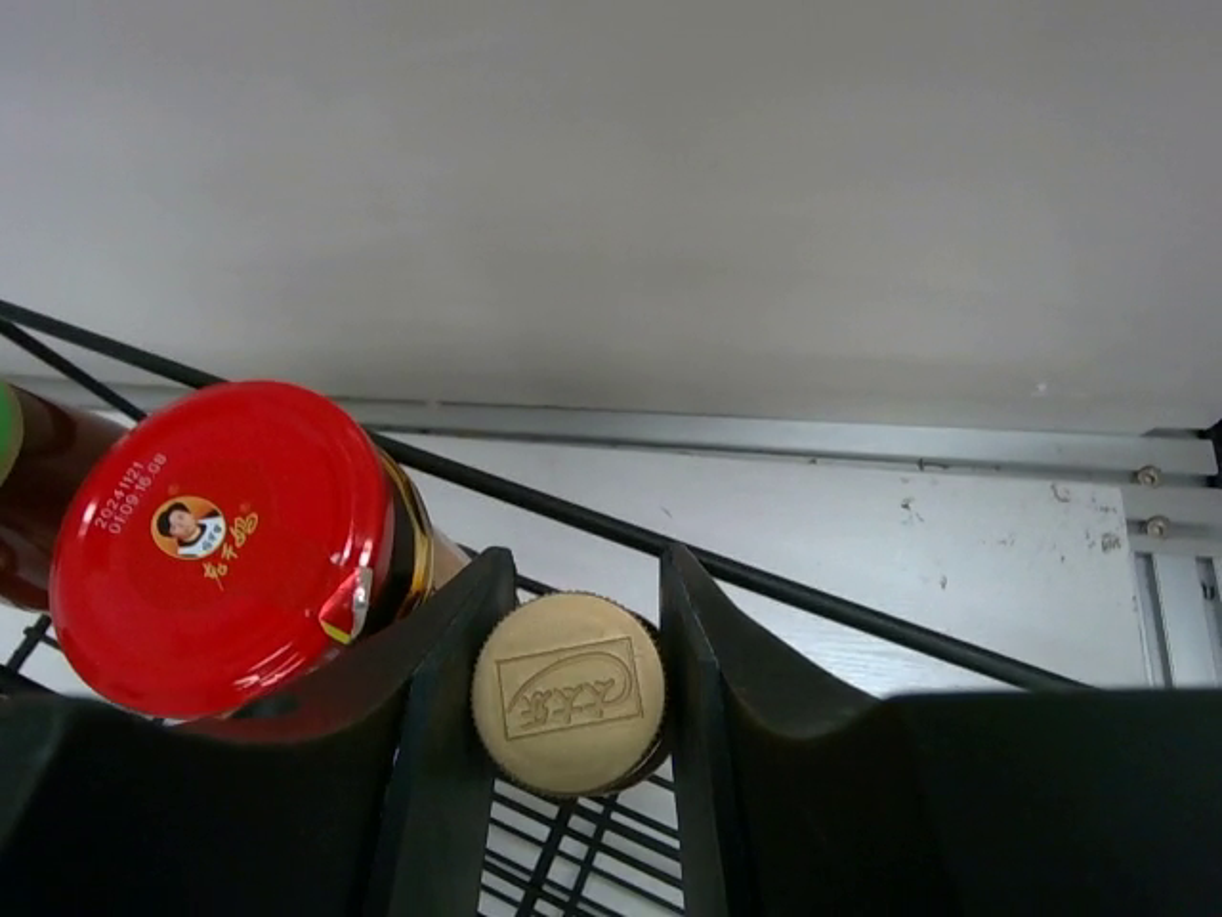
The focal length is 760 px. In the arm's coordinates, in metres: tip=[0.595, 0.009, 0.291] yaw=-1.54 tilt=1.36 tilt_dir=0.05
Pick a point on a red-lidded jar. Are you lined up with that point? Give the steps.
Red-lidded jar: pixel (243, 535)
Going straight down, the gripper lands at: (658, 740)
Error right in the image ~ -0.061 m
Error up in the image ~ 0.000 m
Image right, in the arm's axes = (cos(yaw), sin(yaw)) = (cos(-1.54), sin(-1.54)) = (0.031, -1.000)
Image up, in the arm's axes = (-sin(yaw), cos(yaw)) = (1.000, 0.031)
Move = error right * image right + error up * image up = -0.061 * (0.031, -1.000) + 0.000 * (1.000, 0.031) = (-0.002, 0.061) m
Target = tip + move = (0.595, 0.009) + (-0.002, 0.061) = (0.593, 0.070) m
Distance to move = sqrt((-0.002)**2 + 0.061**2) = 0.061 m
Lined up (within 0.02 m)? 0.061 >= 0.02, so no
